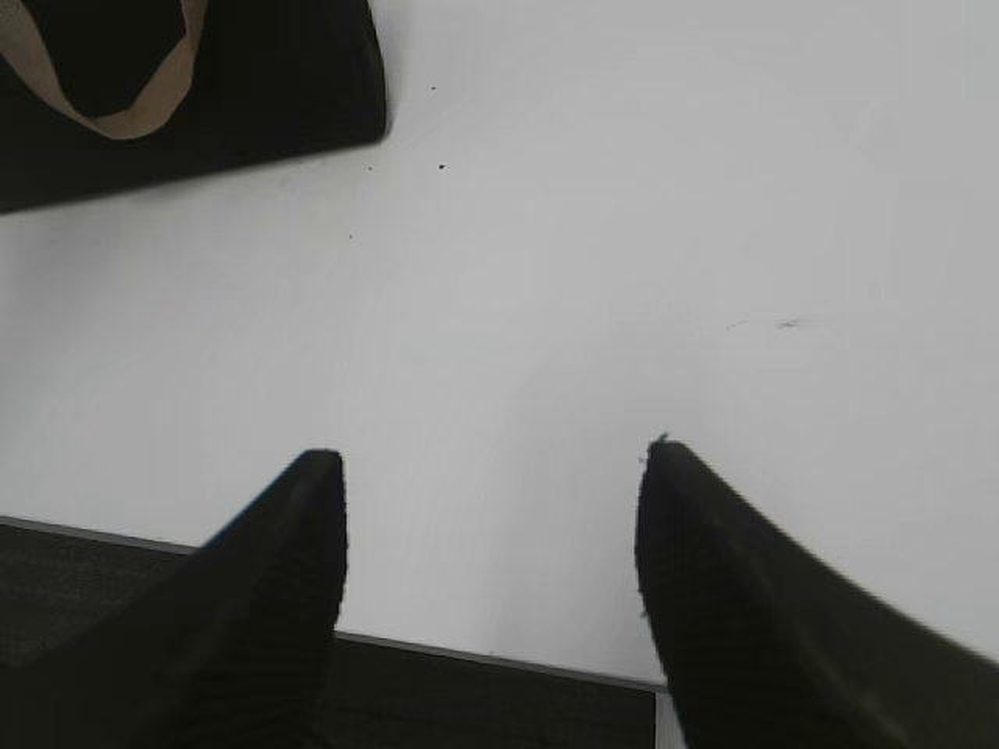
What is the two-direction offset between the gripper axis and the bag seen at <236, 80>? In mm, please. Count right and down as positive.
(-128, -33)
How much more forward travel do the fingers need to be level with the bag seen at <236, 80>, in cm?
32.5
